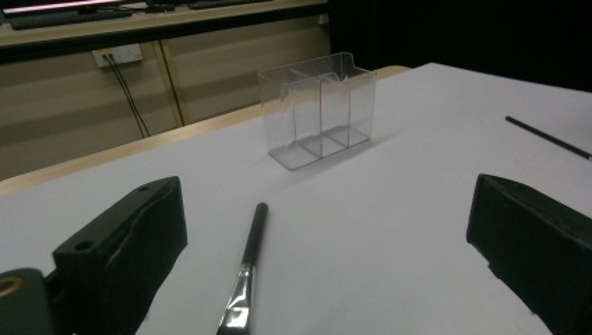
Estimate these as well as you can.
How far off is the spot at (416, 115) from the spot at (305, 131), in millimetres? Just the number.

210

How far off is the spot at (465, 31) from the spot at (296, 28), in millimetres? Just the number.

889

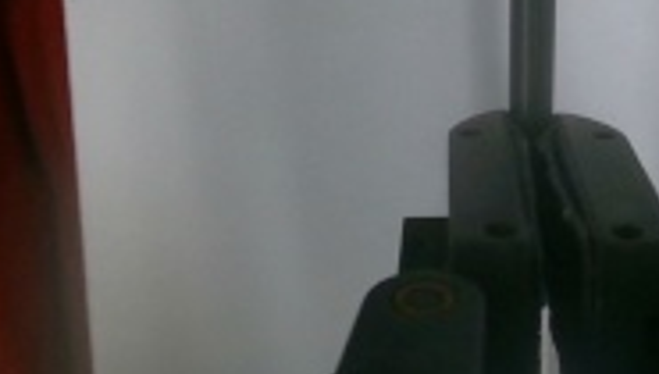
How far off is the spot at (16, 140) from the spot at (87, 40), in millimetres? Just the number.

74

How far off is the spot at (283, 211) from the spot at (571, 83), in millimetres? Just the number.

64

